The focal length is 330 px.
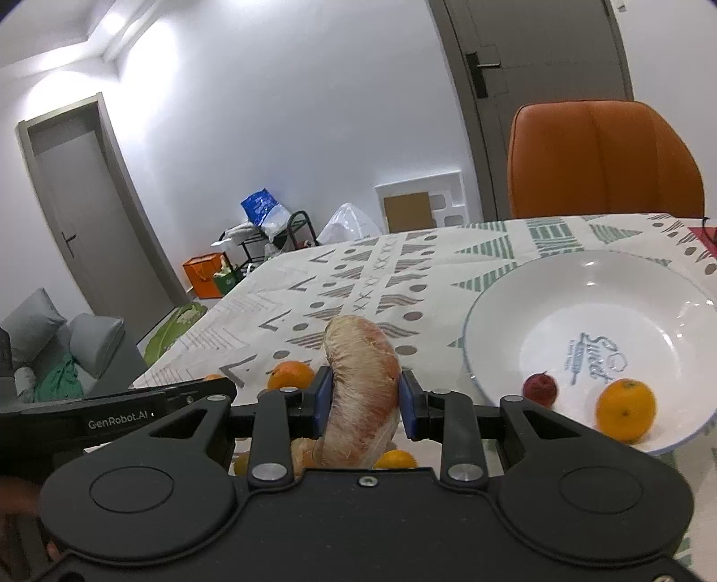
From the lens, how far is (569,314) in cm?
24.6

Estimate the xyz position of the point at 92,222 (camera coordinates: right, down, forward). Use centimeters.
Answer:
(-209.0, -55.7, 184.4)

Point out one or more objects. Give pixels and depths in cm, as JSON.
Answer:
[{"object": "bench", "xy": [403, 268], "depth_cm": 41.6}, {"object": "pomelo wedge", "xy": [362, 394], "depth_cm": 11.9}]

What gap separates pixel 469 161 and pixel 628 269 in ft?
4.759

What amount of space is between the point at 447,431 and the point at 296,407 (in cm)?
4.5

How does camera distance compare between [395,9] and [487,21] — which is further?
[395,9]

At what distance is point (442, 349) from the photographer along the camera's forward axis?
0.884ft

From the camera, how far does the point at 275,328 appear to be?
1.232 feet

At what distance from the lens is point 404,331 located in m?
0.301

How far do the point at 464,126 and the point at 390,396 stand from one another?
1.607m

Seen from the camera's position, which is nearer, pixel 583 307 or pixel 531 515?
pixel 531 515

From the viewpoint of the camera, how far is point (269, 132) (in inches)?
68.02

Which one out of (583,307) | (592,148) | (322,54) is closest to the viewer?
(583,307)

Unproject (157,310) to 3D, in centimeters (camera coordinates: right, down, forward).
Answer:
(-177.4, 12.3, 241.3)

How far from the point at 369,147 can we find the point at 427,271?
1449 millimetres

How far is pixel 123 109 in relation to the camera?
1.817 metres

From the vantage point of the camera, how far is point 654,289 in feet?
0.665

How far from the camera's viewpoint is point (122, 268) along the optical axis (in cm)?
211.1
